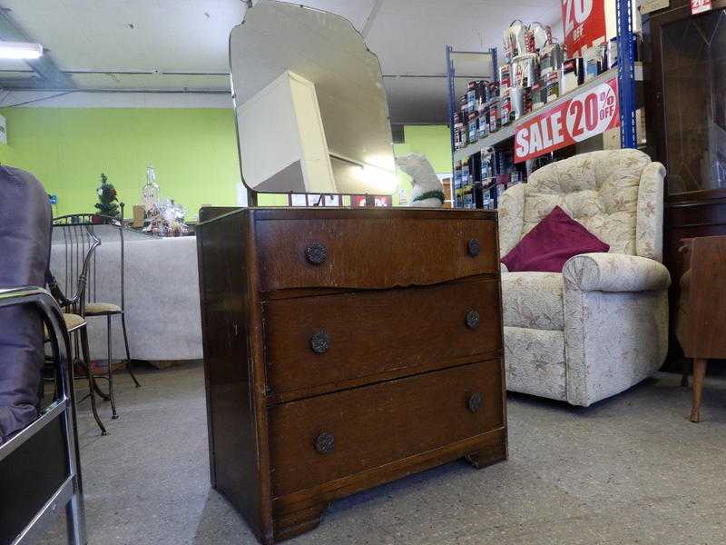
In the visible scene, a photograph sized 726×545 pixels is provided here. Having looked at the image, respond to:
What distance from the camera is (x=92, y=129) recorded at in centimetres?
702

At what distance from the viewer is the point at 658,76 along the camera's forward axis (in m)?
2.28

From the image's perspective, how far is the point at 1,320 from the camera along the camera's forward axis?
0.84 meters

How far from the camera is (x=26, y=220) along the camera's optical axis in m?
0.93

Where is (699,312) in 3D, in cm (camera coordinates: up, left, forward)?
(-13, -112, 157)

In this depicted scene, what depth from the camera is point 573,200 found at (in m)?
2.23

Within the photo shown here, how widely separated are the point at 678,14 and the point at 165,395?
10.0 ft

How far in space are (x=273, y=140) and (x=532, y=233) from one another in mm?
1393

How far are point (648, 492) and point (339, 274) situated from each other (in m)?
0.93

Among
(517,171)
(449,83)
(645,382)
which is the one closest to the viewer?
(645,382)

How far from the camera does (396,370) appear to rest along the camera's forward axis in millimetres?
1159

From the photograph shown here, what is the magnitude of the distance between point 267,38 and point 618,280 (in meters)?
1.42

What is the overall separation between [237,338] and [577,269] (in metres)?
1.20

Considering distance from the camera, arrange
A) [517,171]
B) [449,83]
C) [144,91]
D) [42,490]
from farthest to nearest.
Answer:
[144,91]
[449,83]
[517,171]
[42,490]

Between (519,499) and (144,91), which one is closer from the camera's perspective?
(519,499)

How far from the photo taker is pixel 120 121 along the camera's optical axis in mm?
7113

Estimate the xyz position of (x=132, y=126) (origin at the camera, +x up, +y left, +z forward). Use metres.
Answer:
(2.20, 3.48, 7.14)

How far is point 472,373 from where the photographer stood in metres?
1.30

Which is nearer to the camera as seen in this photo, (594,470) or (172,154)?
(594,470)

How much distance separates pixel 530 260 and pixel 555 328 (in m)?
0.44

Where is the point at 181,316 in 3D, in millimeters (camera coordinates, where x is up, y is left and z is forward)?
(-261, 1080, 2803)

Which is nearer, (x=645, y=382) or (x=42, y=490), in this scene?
(x=42, y=490)

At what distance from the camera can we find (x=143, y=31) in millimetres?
5297
